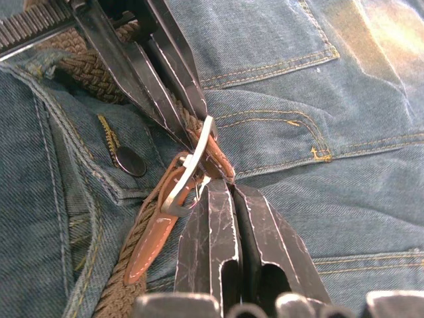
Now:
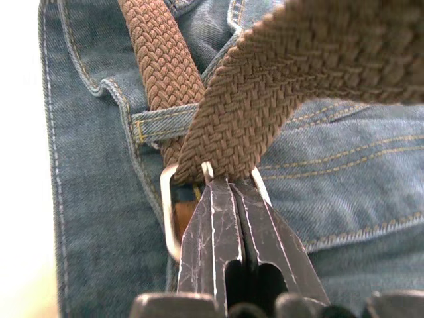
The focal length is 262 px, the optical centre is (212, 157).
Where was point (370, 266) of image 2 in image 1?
hidden
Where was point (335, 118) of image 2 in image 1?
[225, 86]
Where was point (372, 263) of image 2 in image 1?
hidden
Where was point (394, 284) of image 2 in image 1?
hidden
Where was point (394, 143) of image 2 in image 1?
[263, 113]
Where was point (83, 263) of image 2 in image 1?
out of view
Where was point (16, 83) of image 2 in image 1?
out of view
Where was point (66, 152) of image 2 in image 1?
out of view
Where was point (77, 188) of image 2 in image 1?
out of view
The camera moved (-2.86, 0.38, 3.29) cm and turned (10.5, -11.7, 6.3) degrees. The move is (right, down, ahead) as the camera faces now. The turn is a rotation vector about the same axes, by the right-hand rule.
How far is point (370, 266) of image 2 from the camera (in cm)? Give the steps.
Same point in image 1: hidden, so can't triangulate
Estimated depth ≈ 10.6 cm
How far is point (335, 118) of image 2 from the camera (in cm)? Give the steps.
Same point in image 1: (225, 86)
Lens distortion: small
With the camera's turn undone = (225, 86) rotated by (-10.5, 11.7, -6.3) degrees = (273, 130)
Shift in x = 273 − 335 = -62 px
Pixels from centre = 273 − 212 = 61 px
Depth = (focal length × move right − pixels from centre × move ahead) / shift = (262 × (-2.86) − 61 × 3.29) / (-62) = (-749.32 − 200.69) / (-62) = -950.01 / (-62) = 15.3 cm
